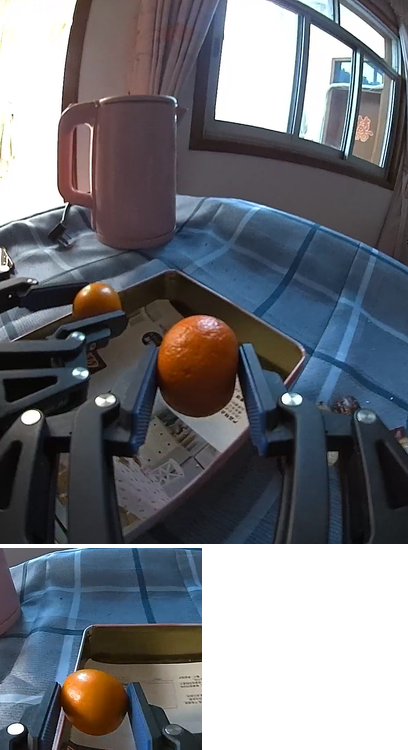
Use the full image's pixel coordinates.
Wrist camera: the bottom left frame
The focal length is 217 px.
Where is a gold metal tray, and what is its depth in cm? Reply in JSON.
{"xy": [161, 634], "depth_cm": 19.8}
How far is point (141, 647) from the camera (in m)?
0.209
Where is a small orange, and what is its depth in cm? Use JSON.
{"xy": [94, 706], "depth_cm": 10.0}
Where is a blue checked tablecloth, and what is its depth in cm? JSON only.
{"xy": [142, 586], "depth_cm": 33.8}
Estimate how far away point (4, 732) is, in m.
0.073
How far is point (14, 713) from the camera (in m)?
0.174
